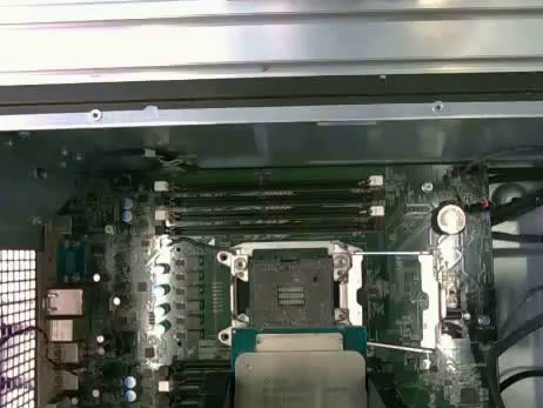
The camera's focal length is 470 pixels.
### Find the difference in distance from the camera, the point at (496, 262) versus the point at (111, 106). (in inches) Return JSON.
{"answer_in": 5.9}

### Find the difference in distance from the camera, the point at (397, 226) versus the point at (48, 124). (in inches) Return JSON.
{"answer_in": 5.6}

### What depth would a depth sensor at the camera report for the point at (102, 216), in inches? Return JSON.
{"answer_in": 13.2}

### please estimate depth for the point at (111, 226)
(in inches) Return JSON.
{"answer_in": 13.1}

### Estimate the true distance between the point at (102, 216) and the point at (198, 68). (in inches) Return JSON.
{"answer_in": 5.4}

